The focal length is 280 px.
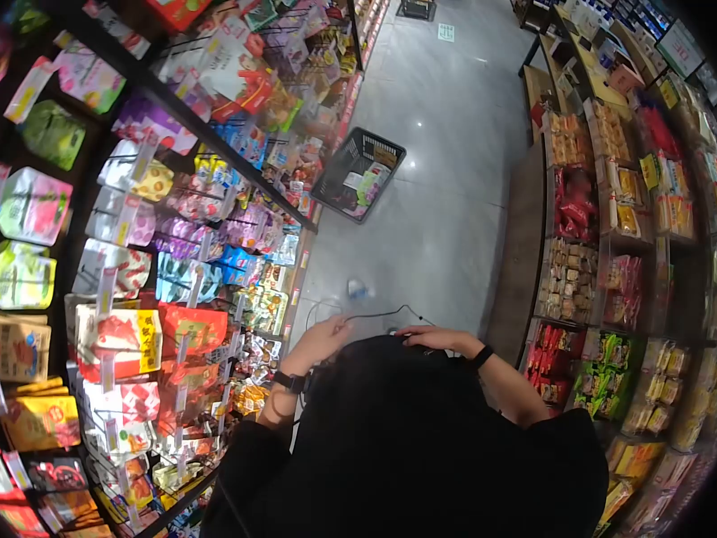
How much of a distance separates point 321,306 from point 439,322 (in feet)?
2.248

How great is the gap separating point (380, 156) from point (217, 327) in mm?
1225

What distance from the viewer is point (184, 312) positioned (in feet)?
2.377

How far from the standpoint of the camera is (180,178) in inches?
28.28

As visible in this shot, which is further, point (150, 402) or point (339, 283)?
point (339, 283)

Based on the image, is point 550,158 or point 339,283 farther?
point 339,283

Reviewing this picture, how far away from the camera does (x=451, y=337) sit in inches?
20.74

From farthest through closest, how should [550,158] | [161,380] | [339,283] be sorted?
[339,283] > [550,158] > [161,380]

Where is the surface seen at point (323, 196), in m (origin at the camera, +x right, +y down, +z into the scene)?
(-0.195, -0.409, 1.521)

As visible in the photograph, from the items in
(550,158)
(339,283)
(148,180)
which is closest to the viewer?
(148,180)

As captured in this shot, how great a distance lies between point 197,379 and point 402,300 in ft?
3.685

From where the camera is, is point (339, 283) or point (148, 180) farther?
point (339, 283)

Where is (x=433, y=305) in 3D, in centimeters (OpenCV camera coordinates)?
(43.9, 21.2, 156.6)

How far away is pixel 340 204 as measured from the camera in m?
1.543

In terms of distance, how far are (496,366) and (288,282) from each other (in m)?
1.132

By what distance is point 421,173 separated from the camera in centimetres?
153.1

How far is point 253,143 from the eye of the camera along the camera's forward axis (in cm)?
83.4

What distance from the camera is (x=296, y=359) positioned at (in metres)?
0.486

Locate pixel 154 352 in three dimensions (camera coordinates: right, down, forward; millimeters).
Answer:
(-562, 235, 585)

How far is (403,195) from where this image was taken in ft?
4.953

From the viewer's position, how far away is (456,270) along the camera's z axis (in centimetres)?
154.9

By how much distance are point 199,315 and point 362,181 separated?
109.2 centimetres

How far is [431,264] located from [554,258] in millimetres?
779
